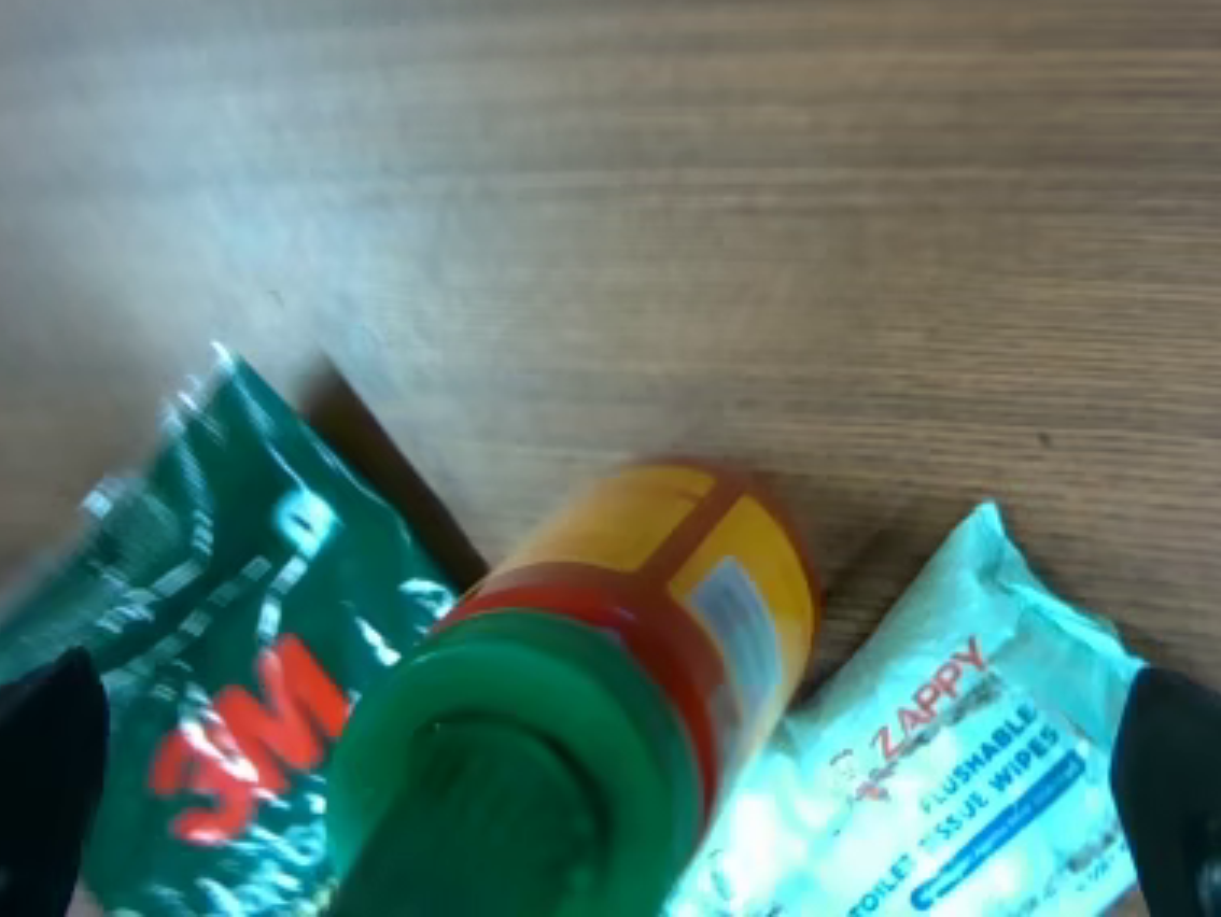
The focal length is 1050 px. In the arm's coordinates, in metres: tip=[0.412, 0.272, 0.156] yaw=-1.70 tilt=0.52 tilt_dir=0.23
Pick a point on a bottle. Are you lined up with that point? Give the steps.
Bottle: pixel (560, 728)
Going straight down, the gripper lands at: (724, 549)
Error right in the picture ≈ -0.016 m
Error up in the picture ≈ -0.016 m
Picture right, in the arm's axes = (cos(yaw), sin(yaw)) = (cos(-1.70), sin(-1.70)) = (-0.129, -0.992)
Picture up, in the arm's axes = (-sin(yaw), cos(yaw)) = (0.992, -0.129)
Move = error right × picture right + error up × picture up = -0.016 × (-0.129, -0.992) + (-0.016) × (0.992, -0.129) = (-0.014, 0.018) m
Target = tip + move = (0.412, 0.272) + (-0.014, 0.018) = (0.398, 0.290) m
Distance to move = √((-0.014)² + 0.018²) = 0.023 m
Lined up (within 0.02 m)? 0.023 ≥ 0.02, so no
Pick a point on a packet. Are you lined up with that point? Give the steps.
Packet: pixel (243, 589)
Going straight down, the gripper lands at: (724, 549)
Error right in the picture ≈ -0.130 m
Error up in the picture ≈ -0.022 m
Picture right, in the arm's axes = (cos(yaw), sin(yaw)) = (cos(-1.70), sin(-1.70)) = (-0.129, -0.992)
Picture up, in the arm's axes = (-sin(yaw), cos(yaw)) = (0.992, -0.129)
Move = error right × picture right + error up × picture up = -0.130 × (-0.129, -0.992) + (-0.022) × (0.992, -0.129) = (-0.005, 0.132) m
Target = tip + move = (0.412, 0.272) + (-0.005, 0.132) = (0.407, 0.404) m
Distance to move = √((-0.005)² + 0.132²) = 0.132 m
Lined up (within 0.02 m)? 0.132 ≥ 0.02, so no
